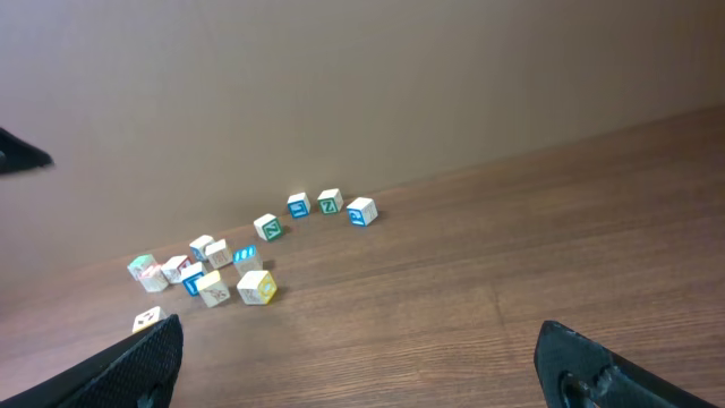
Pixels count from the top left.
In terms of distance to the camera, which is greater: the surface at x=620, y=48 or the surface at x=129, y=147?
The farther one is the surface at x=129, y=147.
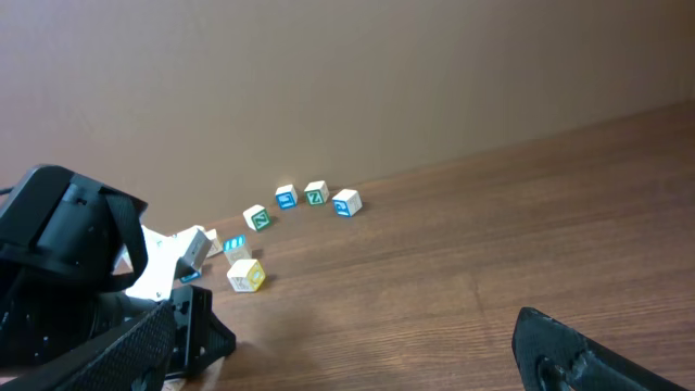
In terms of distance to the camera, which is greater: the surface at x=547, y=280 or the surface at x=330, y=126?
The farther one is the surface at x=330, y=126.
